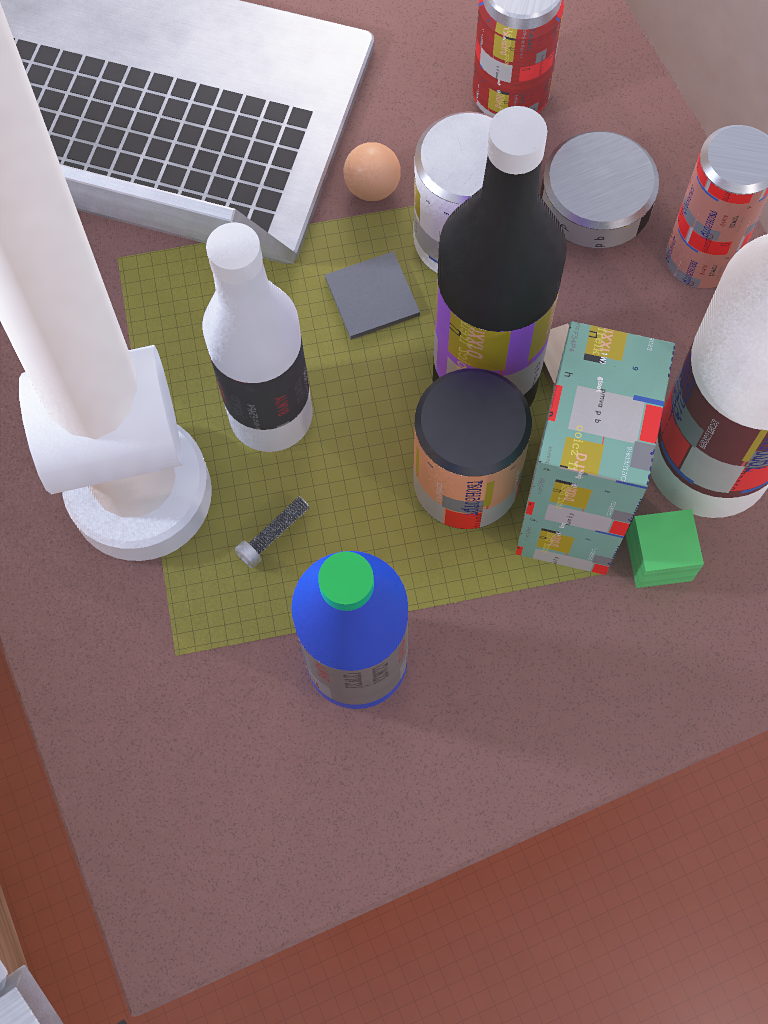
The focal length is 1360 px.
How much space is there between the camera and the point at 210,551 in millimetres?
945

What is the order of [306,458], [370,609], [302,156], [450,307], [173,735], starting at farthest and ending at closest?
[302,156], [306,458], [173,735], [450,307], [370,609]

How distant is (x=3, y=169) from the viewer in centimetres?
60.4

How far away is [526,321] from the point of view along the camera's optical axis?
32.52 inches

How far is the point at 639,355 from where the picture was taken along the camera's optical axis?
0.800m

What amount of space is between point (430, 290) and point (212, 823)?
41.4cm

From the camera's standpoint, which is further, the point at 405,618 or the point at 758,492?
the point at 758,492

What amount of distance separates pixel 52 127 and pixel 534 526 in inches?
19.53

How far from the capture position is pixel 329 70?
41.88 inches

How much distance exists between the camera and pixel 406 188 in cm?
104.2

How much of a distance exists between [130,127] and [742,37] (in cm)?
64.4

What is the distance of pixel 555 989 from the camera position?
144.1 centimetres

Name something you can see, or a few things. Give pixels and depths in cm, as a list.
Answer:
- laptop (192, 109): 105.2 cm
- bottle (255, 345): 82.6 cm

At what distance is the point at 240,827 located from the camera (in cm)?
88.2

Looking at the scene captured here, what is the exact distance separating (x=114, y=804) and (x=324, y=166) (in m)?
0.493

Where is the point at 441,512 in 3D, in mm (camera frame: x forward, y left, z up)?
(925, -39, 0)

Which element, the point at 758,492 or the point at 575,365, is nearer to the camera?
the point at 575,365

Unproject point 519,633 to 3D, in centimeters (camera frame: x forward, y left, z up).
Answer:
(92.3, -9.2, -8.2)
